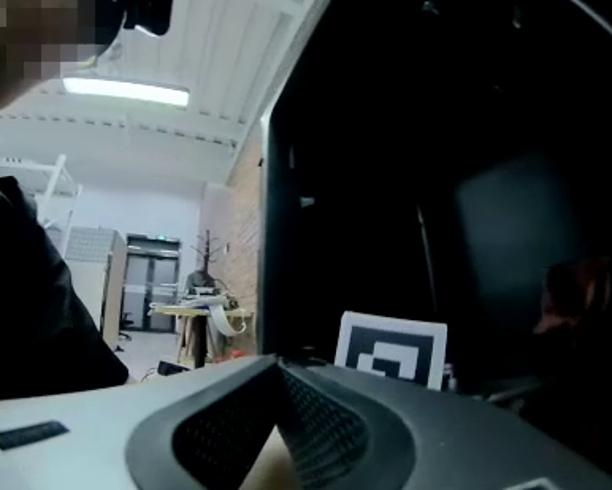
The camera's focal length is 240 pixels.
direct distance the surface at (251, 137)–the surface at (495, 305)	2.3 m.
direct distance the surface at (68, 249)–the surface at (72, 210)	1.0 m.
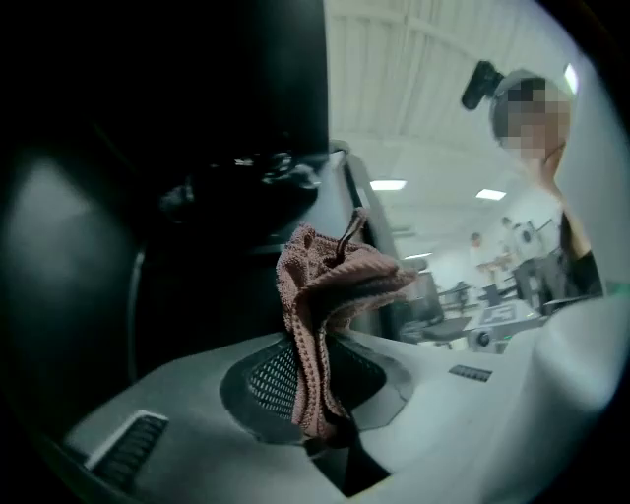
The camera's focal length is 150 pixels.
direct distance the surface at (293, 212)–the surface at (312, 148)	0.1 m.
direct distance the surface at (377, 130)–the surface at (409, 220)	2.5 m.
